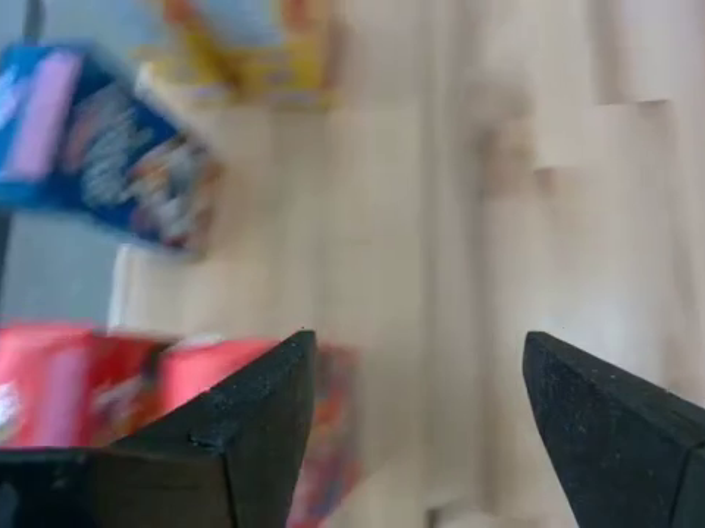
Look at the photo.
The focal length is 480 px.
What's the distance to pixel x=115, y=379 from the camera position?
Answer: It's 7.6 in away.
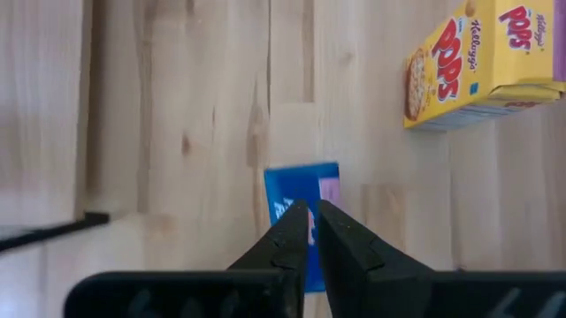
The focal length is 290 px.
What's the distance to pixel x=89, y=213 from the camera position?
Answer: It's 10.8 in away.
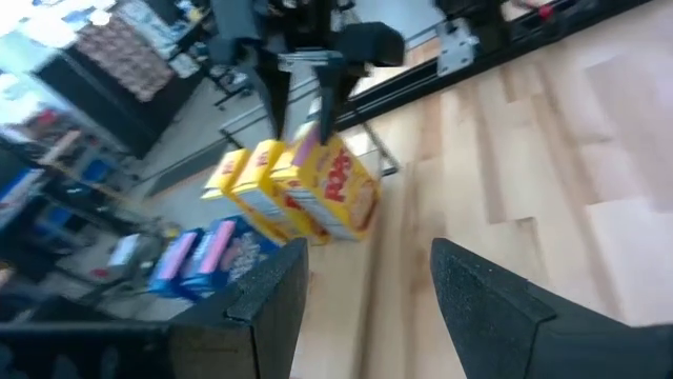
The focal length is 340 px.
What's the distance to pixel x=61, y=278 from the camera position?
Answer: It's 119.4 in away.
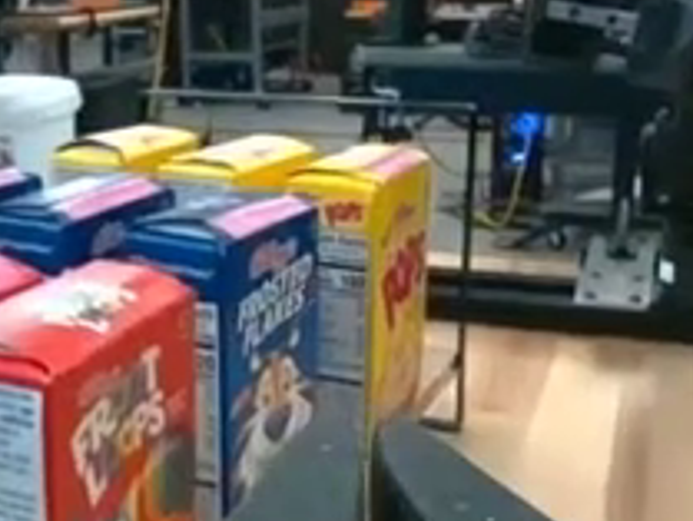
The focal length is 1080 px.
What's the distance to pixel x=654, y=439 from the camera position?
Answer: It's 23.3 in away.
